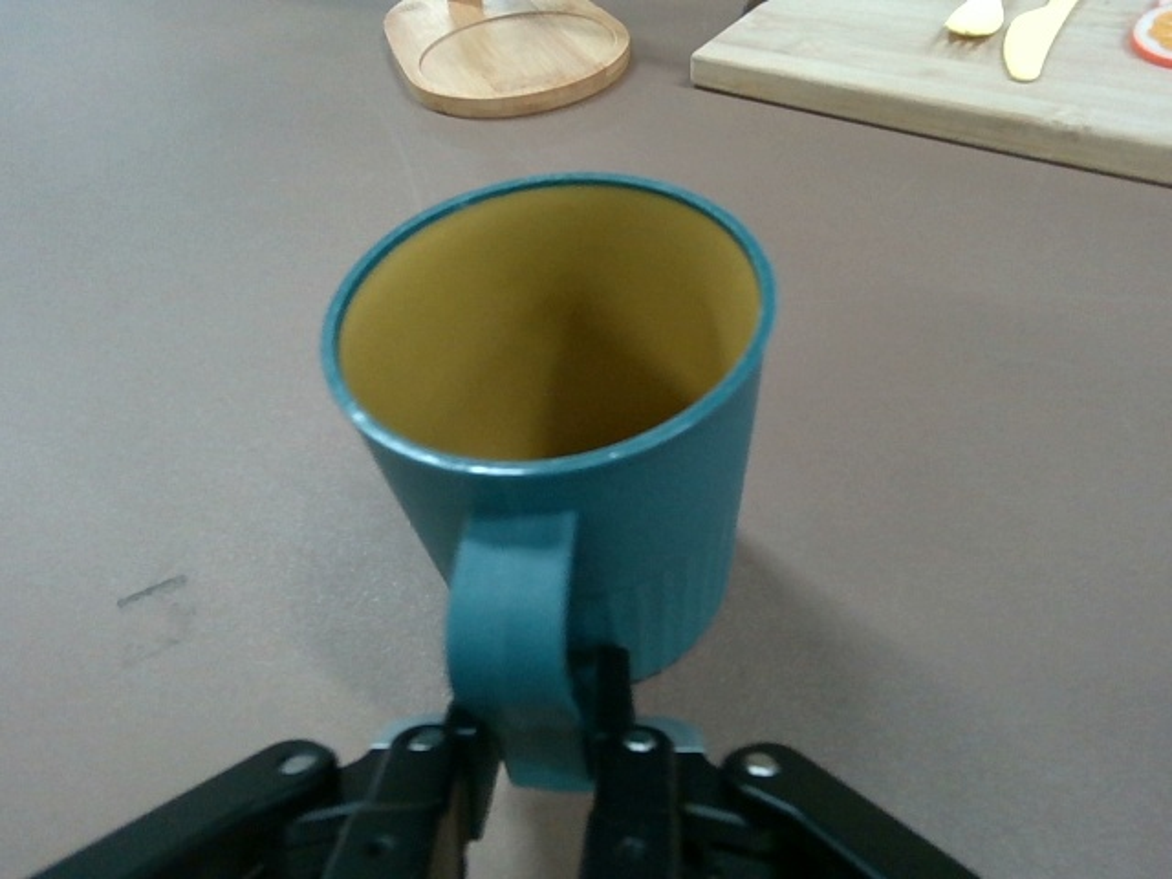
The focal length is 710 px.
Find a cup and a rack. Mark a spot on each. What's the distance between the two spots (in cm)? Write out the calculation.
Cup: pixel (559, 412), depth: about 19.1 cm
Rack: pixel (508, 35), depth: about 44.8 cm
Gap in the image plane: about 25.6 cm
Depth gap = 44.8 - 19.1 = 25.7 cm
Straight-line distance = sqrt(gap in the image plane^2 + depth gap^2) = sqrt(25.6^2 + 25.7^2) = 36.3 cm
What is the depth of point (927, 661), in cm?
17.7
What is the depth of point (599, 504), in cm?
11.8
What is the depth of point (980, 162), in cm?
32.0
